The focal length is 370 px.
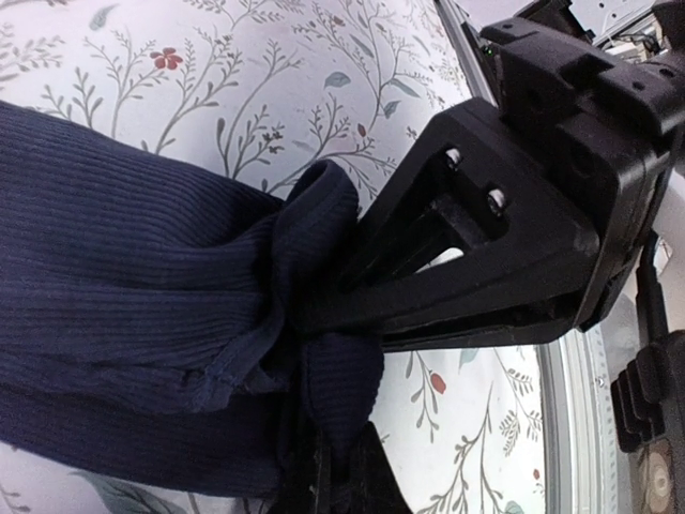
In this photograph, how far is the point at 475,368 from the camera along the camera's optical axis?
16.1 cm

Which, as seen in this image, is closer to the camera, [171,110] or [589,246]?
[589,246]

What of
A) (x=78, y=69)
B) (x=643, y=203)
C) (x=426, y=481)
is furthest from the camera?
(x=426, y=481)

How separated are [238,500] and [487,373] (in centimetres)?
13.2

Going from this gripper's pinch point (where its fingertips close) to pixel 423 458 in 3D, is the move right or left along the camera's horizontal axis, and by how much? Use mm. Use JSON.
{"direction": "right", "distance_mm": 32}

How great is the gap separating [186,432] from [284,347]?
0.035 meters

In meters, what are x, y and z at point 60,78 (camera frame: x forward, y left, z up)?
(0.092, 0.098, 0.061)

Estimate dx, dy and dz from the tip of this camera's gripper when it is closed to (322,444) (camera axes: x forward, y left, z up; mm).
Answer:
(-14, 4, 5)

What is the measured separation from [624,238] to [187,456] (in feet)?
0.389

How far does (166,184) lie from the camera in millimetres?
89

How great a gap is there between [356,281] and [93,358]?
7.3 cm

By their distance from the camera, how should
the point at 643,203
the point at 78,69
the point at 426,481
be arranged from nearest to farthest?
the point at 643,203 < the point at 78,69 < the point at 426,481

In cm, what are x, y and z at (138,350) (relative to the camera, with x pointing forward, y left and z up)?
(7.1, 4.5, -2.2)

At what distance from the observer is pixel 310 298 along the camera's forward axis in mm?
101

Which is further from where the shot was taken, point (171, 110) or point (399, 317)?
point (171, 110)

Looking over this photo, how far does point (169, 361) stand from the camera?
75 millimetres

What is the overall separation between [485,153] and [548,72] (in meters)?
0.027

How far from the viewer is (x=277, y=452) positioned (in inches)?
3.49

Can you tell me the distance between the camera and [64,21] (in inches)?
3.87

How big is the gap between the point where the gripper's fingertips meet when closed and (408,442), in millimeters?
43

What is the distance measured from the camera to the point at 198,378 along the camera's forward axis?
7.7 centimetres

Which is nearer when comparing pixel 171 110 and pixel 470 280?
pixel 470 280

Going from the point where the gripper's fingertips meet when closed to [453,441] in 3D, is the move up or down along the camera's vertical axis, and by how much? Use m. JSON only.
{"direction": "down", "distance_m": 0.029}

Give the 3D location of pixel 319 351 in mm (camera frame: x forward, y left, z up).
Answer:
(89, 5, -25)

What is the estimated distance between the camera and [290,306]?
0.326ft

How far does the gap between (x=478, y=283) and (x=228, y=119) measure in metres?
0.108

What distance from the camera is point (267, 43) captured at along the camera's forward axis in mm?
163
